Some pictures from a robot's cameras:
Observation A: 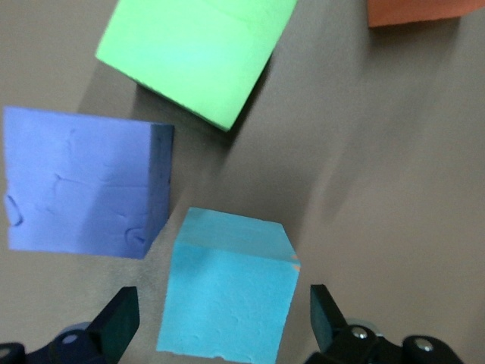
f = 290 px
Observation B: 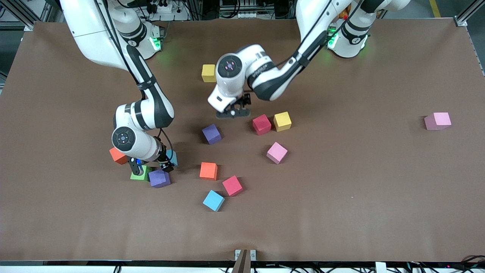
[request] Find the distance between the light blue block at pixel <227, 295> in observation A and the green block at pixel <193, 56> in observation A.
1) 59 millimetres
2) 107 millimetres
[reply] 2) 107 millimetres
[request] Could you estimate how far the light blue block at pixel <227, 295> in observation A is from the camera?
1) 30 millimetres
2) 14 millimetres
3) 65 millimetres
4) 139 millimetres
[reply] 4) 139 millimetres
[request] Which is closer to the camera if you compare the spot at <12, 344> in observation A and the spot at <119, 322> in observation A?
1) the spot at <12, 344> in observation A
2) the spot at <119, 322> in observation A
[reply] 1) the spot at <12, 344> in observation A
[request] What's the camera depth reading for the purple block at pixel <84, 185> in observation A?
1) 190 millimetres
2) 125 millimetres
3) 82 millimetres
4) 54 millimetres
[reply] 2) 125 millimetres
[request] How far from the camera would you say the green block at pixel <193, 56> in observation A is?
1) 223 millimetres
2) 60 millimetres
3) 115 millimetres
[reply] 3) 115 millimetres
